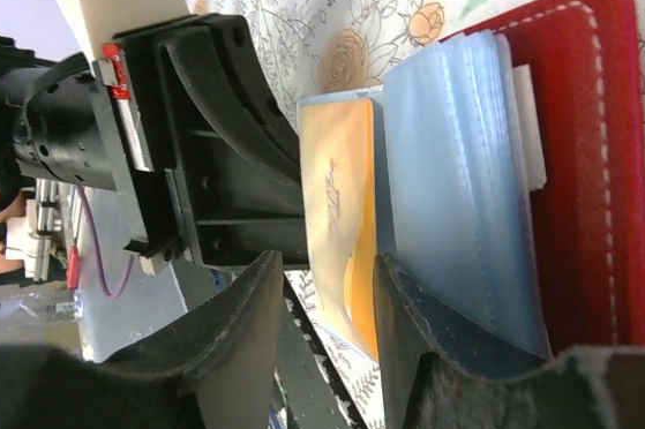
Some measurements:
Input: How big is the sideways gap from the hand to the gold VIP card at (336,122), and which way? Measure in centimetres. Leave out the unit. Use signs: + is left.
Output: -0.3
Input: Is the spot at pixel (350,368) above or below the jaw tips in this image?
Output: below
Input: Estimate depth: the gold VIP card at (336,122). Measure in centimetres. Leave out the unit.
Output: 16.0
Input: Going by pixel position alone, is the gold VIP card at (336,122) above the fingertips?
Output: yes
